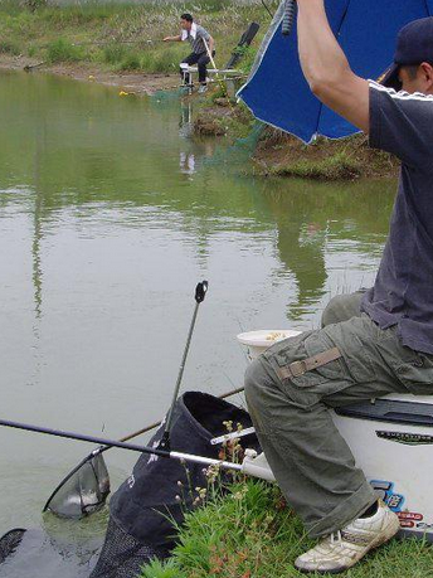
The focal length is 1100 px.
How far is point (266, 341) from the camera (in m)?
4.395
